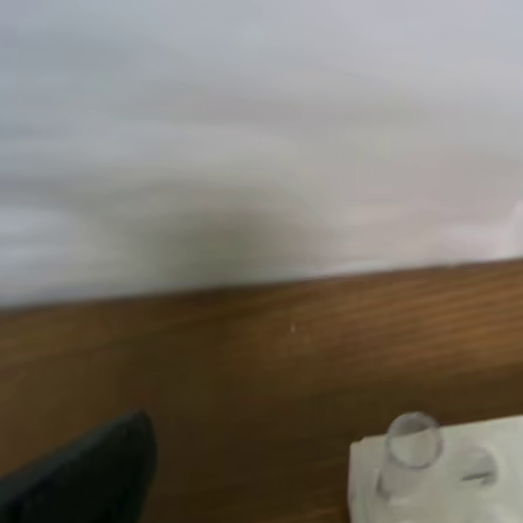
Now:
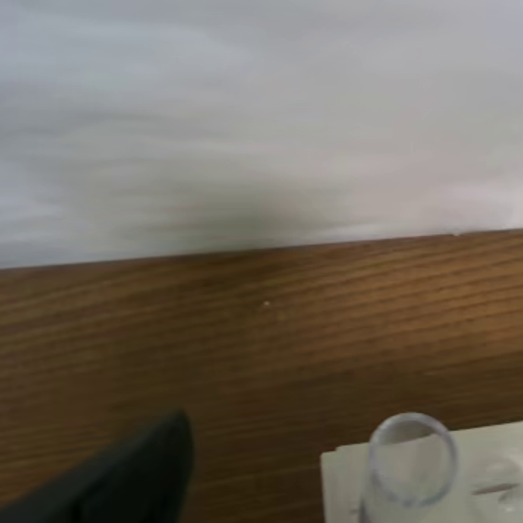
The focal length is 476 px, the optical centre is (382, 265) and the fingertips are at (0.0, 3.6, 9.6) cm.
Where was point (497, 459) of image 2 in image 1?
[476, 448]
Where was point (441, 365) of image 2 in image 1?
[437, 378]
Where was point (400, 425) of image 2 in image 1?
[403, 423]
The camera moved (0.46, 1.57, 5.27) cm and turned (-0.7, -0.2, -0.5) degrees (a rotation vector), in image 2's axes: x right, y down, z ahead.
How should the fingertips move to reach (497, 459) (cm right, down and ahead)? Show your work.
Same point in image 1: (476, 448)
Lens distortion: small
Corrected for the turn = (476, 448) rotated by (0.7, 0.2, 0.5) degrees = (476, 442)
Parallax in x = 476 - 497 = -21 px
Pixels from centre = 476 - 382 = 94 px
Depth = (focal length × move right - pixels from centre × move ahead) / parallax = (476 × 0.46 - 94 × 5.27) / (-21) = (218.96 - 495.38) / (-21) = -276.42 / (-21) = 13.2 cm
Right of the camera = (x - centre x) × depth / focal length = (497 - 382) × 13.2 / 476 = 3.2 cm
Down from the camera = (y - centre y) × depth / focal length = (459 - 265) × 13.2 / 476 = 5.4 cm
From the fingertips = (right, down, depth) - fingertips = (3.2, 5.4, 13.2) - (0.0, 3.6, 9.6) = (3.2, 1.8, 3.6) cm
Between the fingers? no
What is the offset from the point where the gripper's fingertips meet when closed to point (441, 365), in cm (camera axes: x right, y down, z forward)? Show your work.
Same point in image 1: (437, 378)
Lens distortion: small
Corrected for the turn = (437, 378) rotated by (0.7, 0.2, 0.5) degrees = (438, 372)
Parallax in y = 372 - 365 = 7 px, too small to triangulate
Depth by eye ≈ 23.8 cm
Right of the camera = (x - centre x) × depth / focal length = (441 - 382) × 23.8 / 476 = 3.0 cm
Down from the camera = (y - centre y) × depth / focal length = (365 - 265) × 23.8 / 476 = 5.0 cm
From the fingertips = (right, down, depth) - fingertips = (3.0, 5.0, 23.8) - (0.0, 3.6, 9.6) = (3.0, 1.4, 14.2) cm
Between the fingers? no
